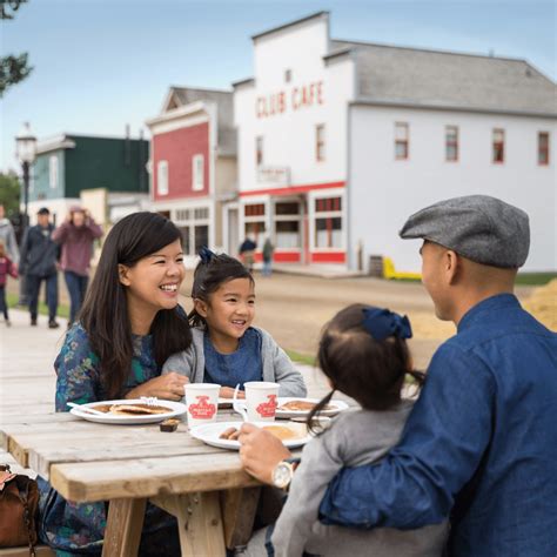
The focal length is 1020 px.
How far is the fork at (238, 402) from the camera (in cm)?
369.4
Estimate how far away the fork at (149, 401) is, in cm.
377.8
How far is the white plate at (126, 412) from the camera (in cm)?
348.2
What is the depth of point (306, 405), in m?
3.71
